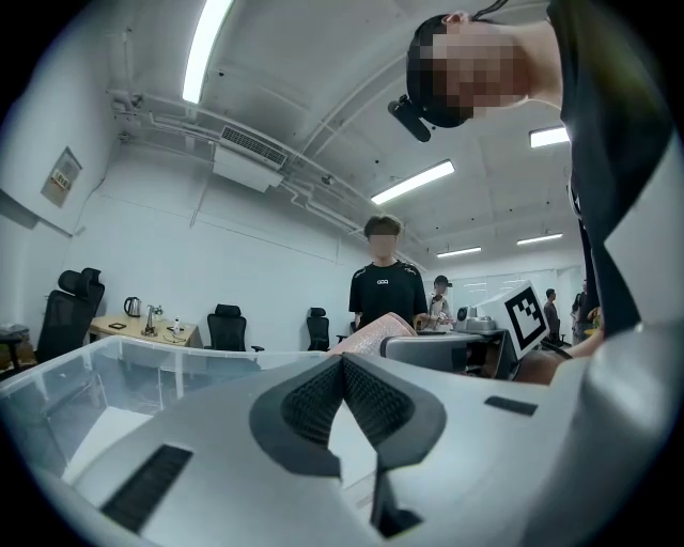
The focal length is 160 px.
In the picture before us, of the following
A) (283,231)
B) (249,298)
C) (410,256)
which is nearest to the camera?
(249,298)

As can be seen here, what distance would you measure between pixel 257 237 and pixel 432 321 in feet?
9.610

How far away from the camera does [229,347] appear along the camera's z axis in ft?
5.444

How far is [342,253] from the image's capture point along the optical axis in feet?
11.670

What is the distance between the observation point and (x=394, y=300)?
94.8 centimetres

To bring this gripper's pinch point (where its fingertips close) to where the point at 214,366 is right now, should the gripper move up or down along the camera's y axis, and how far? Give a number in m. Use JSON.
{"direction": "down", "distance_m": 0.212}

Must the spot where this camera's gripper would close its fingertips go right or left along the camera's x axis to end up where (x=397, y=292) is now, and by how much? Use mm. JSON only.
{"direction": "right", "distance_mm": 324}

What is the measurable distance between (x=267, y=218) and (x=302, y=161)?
43.74 inches

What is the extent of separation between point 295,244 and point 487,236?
221.67 inches

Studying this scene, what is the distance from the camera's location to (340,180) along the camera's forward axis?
212.0 cm

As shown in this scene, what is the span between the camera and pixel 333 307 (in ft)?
10.511

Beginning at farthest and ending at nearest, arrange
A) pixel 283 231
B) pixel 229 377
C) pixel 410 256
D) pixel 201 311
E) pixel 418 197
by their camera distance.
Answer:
1. pixel 410 256
2. pixel 418 197
3. pixel 283 231
4. pixel 201 311
5. pixel 229 377

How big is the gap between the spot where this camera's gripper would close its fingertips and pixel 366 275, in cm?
97.2

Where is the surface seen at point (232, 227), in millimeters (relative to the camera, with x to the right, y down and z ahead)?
(-1666, -696, 2116)

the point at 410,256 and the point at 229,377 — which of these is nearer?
the point at 229,377

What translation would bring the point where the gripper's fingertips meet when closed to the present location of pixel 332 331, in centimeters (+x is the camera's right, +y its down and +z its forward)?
(-20.3, 111.7, 298.0)

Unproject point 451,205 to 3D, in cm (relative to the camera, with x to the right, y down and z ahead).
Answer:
(265.8, -164.9, 334.1)

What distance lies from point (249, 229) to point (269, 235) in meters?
0.345

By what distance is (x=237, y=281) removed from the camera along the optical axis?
6.894 feet

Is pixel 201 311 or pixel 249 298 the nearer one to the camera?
pixel 201 311

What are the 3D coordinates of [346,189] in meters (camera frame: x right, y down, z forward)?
(0.079, -1.616, 2.916)

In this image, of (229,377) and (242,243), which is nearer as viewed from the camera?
(229,377)

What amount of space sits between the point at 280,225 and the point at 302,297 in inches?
52.01

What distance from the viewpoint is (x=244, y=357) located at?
1.303 feet

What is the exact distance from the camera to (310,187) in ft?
7.888

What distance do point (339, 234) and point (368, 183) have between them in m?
1.258

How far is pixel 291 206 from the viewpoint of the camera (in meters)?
2.836
